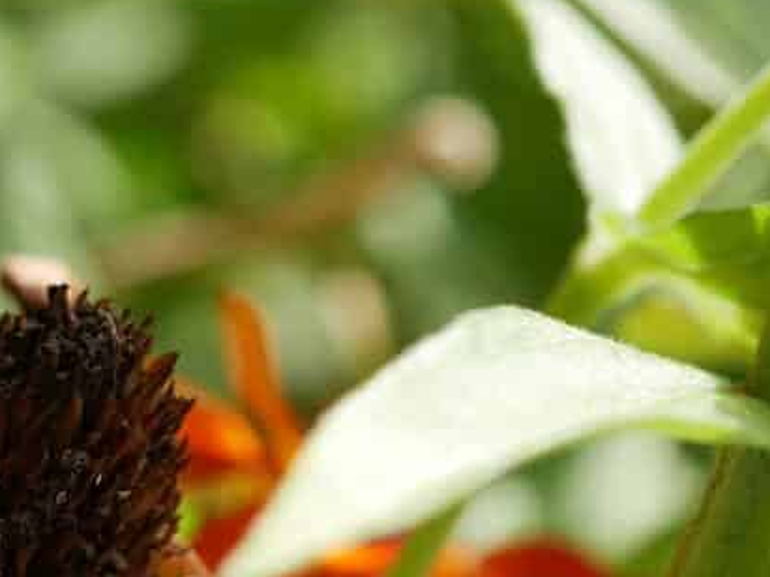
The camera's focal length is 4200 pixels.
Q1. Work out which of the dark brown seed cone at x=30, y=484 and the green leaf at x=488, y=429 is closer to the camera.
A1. the green leaf

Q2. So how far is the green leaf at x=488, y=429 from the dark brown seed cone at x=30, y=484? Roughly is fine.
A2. approx. 31 mm

